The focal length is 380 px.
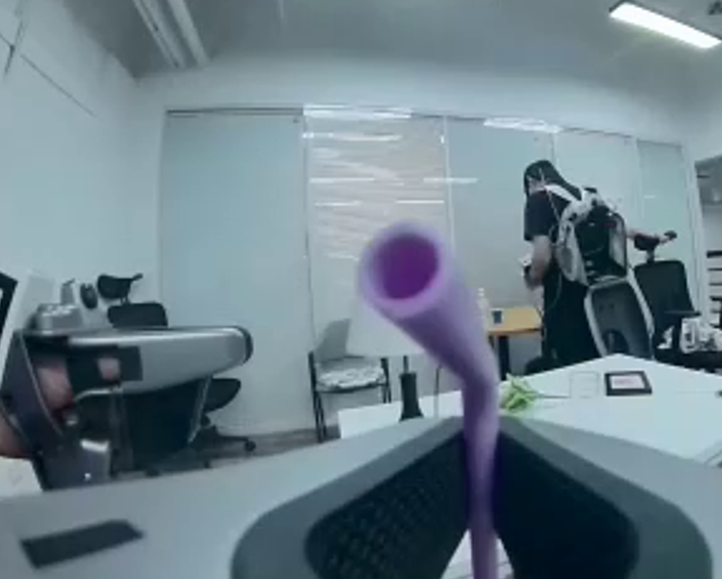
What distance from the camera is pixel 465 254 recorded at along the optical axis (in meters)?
2.977

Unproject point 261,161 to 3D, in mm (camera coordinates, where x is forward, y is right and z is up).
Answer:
(2864, -777, 936)

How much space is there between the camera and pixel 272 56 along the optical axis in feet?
9.308

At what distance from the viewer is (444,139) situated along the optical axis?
2.961 metres

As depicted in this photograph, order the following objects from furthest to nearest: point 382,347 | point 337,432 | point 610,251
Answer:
point 337,432 > point 610,251 > point 382,347

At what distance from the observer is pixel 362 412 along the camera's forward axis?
982 millimetres

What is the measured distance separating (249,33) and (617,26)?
3.777 m

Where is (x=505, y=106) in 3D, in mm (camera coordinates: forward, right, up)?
(2999, 1232, 1674)

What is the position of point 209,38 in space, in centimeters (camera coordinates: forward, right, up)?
(278.1, -135.7, 193.9)

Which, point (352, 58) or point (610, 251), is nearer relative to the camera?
point (610, 251)

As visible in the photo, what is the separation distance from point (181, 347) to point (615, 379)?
0.973 meters

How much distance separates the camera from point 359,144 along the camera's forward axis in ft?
9.559

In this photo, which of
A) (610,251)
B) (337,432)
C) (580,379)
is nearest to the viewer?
(580,379)

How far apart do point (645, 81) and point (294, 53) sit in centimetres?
389.0

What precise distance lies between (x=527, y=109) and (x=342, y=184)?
6.149 ft

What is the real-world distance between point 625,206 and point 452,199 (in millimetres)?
1926

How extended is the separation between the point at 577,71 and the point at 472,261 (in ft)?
7.926

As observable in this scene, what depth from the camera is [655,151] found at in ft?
10.352

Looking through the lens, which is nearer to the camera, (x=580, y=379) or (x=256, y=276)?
(x=580, y=379)

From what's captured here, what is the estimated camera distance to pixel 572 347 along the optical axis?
58.75 inches

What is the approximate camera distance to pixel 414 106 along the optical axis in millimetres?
2937

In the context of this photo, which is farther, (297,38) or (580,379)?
(297,38)

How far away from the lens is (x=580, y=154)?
3073 mm
